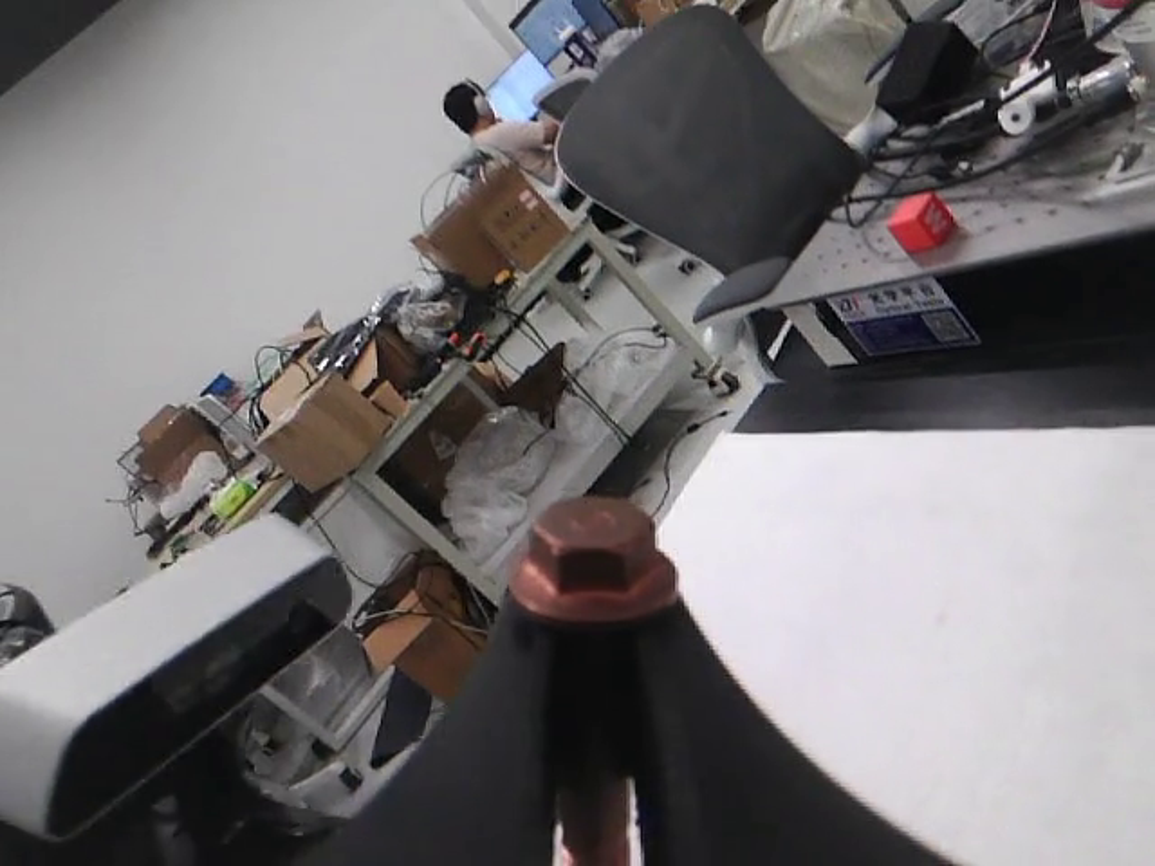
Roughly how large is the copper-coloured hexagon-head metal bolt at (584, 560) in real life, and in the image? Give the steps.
Actual size ≈ 1.8 cm
Opposite edges: (524, 560), (668, 560)
Size in the image = 668 - 524 = 144 px
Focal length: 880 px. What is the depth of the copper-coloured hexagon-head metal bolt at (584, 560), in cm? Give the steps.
Depth = focal length * actual size / size in the image = 880 * 1.8 / 144 = 11.0 cm
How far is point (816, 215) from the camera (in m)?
1.622
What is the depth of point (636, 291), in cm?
288.4
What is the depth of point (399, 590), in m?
2.941
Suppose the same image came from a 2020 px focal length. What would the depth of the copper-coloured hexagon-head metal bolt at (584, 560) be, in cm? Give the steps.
Depth = focal length * actual size / size in the image = 2020 * 1.8 / 144 = 25.2 cm
